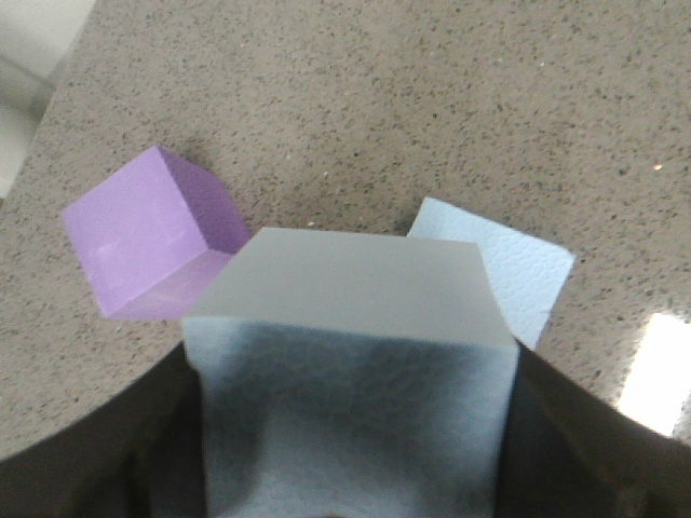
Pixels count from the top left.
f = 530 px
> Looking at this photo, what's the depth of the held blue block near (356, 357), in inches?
Approximately 3.5 inches.
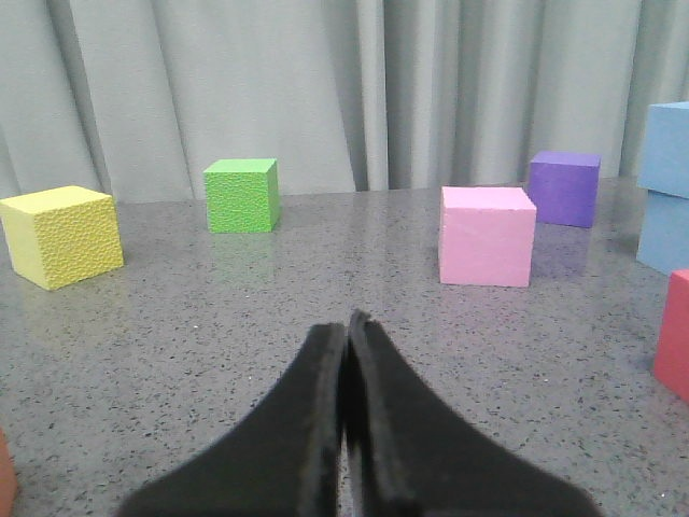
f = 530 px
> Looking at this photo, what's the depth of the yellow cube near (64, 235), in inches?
Approximately 15.5 inches.
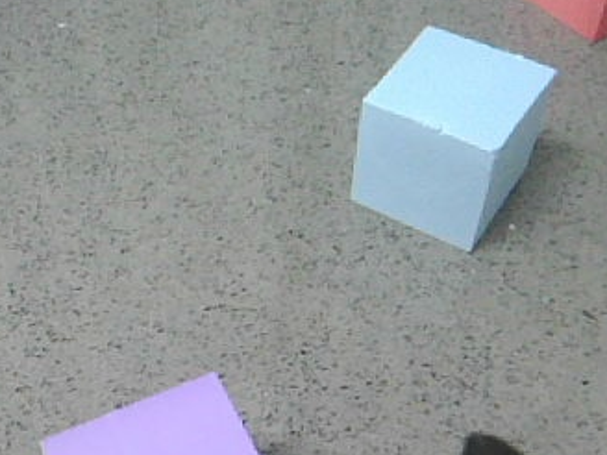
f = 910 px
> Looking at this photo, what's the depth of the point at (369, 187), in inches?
Approximately 16.5 inches.
